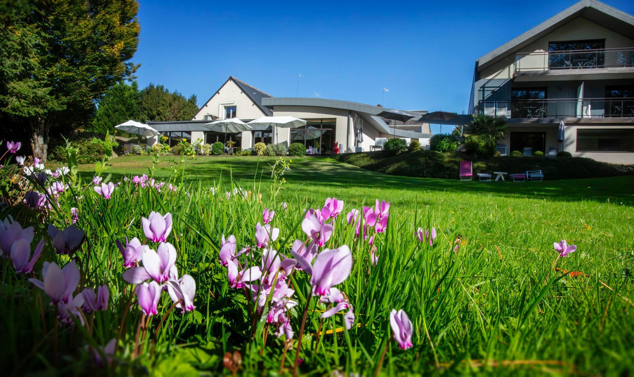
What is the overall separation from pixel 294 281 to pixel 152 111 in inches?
2301

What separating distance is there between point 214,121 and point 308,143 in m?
8.46

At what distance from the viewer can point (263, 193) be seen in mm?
5641

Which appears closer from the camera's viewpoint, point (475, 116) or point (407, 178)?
point (407, 178)

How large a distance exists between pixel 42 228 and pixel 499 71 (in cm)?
2817

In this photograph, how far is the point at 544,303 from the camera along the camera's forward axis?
1429 millimetres

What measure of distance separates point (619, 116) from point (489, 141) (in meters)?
9.82

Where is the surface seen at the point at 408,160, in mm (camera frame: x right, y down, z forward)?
(4867, -1479, 18594)

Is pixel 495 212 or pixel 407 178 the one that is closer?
pixel 495 212

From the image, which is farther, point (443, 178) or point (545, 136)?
point (545, 136)

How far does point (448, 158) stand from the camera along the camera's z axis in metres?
18.9

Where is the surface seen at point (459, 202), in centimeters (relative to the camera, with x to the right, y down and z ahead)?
(240, 23, 586)

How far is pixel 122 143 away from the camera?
112 feet

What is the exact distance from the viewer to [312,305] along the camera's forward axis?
4.12 feet

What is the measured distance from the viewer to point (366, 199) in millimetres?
5473

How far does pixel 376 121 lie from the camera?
31.5 m

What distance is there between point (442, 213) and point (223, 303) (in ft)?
11.2

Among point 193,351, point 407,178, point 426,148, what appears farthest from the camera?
point 426,148

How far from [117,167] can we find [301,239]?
15.8 meters

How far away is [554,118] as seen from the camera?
22516 mm

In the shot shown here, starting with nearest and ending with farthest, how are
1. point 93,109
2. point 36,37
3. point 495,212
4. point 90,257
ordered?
point 90,257 → point 36,37 → point 495,212 → point 93,109

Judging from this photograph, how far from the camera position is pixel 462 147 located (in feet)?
71.8

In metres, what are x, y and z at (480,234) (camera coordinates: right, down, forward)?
(1.50, 0.42, 3.21)
